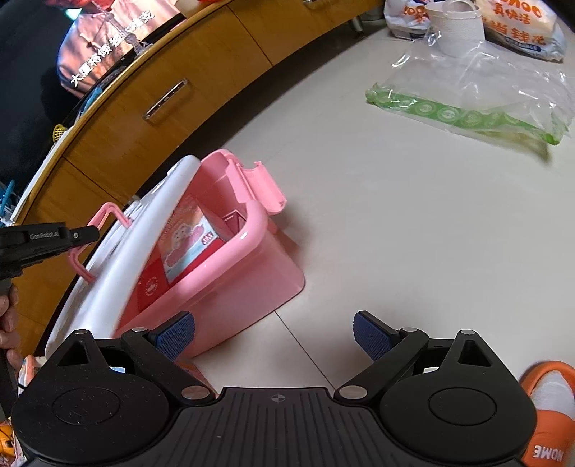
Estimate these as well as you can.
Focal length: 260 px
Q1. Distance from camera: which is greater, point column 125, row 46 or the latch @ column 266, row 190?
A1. point column 125, row 46

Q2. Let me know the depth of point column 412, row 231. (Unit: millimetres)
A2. 322

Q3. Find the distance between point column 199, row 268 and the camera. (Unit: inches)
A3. 9.4

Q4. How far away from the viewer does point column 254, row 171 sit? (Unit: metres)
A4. 0.335

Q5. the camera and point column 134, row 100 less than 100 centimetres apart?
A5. Yes.

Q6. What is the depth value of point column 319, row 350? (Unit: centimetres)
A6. 31.1

